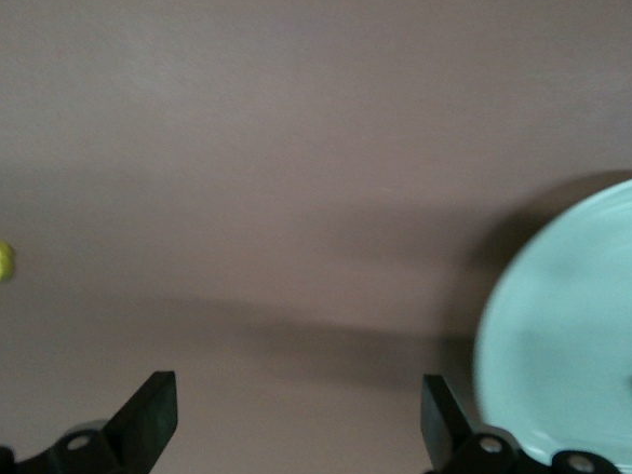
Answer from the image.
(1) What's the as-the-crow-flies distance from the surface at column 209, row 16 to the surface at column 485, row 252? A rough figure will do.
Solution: Approx. 0.20 meters
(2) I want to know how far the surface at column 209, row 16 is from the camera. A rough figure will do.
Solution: Approx. 0.22 meters
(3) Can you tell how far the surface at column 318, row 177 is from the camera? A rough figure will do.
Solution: Approx. 0.23 meters
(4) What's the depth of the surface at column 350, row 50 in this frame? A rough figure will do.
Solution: Approx. 0.21 meters
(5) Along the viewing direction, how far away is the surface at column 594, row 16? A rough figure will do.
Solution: Approx. 0.20 meters
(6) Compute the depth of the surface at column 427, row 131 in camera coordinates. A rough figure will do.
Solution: Approx. 0.22 meters
